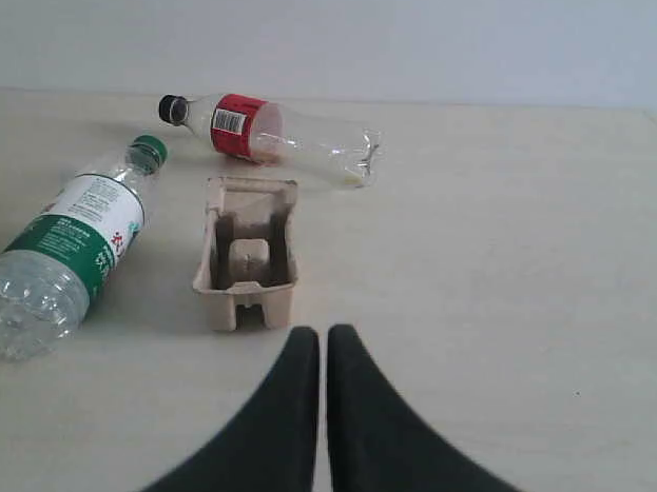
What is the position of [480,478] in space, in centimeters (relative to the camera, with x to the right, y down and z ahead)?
(1.8, 2.8, 6.5)

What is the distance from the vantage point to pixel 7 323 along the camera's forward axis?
1.039 ft

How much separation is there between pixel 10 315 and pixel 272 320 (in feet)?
0.514

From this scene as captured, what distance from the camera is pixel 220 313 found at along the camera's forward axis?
1.110 feet

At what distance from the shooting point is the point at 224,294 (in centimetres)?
32.2

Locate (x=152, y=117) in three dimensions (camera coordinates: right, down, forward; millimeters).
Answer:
(-208, -152, 610)

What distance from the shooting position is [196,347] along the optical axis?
34.4 centimetres

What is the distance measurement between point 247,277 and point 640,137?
0.496m

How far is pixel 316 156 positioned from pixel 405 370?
0.280 m

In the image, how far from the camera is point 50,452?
0.940 ft

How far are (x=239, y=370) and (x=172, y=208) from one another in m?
0.195

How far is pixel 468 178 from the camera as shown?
0.517m

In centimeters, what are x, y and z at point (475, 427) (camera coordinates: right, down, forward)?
(8.3, 10.3, 30.3)

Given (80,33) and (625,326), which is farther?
(80,33)

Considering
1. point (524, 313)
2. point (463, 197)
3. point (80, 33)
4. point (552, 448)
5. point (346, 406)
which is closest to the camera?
point (346, 406)

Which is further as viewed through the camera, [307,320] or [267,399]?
[307,320]

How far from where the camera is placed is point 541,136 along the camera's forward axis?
23.25 inches

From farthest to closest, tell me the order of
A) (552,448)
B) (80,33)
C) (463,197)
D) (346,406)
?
(80,33), (463,197), (552,448), (346,406)

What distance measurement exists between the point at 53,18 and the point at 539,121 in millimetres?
589

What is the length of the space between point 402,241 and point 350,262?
5.3cm

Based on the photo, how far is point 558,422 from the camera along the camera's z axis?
0.307 m

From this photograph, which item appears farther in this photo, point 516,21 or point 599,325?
point 516,21

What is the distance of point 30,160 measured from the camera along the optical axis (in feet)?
1.725
